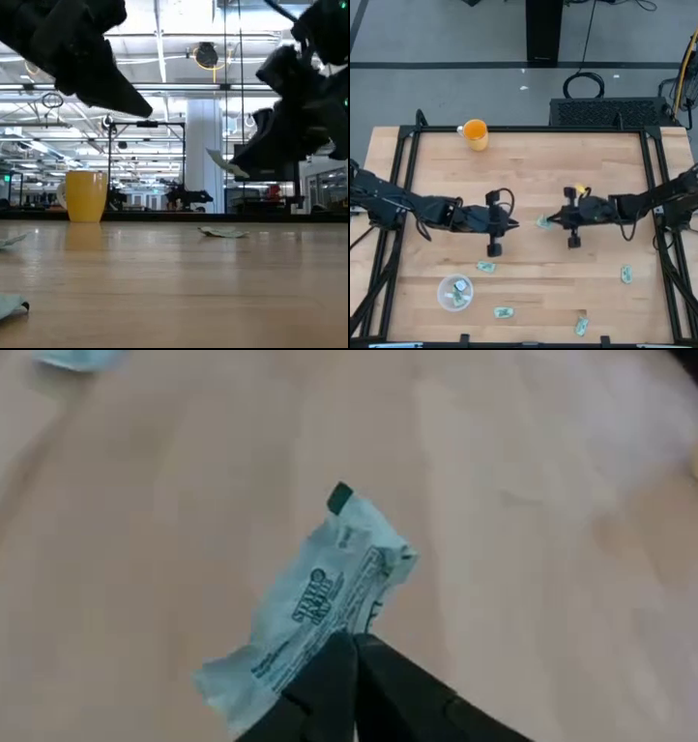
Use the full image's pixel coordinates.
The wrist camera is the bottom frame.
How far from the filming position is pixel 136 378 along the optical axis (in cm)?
26.5

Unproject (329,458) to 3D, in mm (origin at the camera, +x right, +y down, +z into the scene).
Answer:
(-12, -47, 272)

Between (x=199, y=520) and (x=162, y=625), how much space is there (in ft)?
0.182

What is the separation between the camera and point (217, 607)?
0.631 ft

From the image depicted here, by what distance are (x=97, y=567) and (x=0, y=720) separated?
0.064 meters

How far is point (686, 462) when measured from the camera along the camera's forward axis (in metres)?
0.398

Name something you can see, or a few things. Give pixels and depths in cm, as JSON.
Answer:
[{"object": "crumpled paper sachet", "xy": [312, 608], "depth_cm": 12.3}]

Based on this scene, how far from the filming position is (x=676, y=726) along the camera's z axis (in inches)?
9.06

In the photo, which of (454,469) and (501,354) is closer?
(454,469)

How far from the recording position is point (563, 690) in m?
0.223

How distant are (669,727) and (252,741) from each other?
23.6cm

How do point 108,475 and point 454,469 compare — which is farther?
point 454,469

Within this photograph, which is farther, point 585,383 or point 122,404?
point 585,383

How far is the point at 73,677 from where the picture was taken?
15.7 centimetres

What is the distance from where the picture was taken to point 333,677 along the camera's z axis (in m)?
0.080

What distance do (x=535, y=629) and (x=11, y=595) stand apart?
0.736ft

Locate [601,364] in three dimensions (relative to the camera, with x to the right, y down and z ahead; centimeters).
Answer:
(22.7, -16.4, 47.5)

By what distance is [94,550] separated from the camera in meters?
0.190
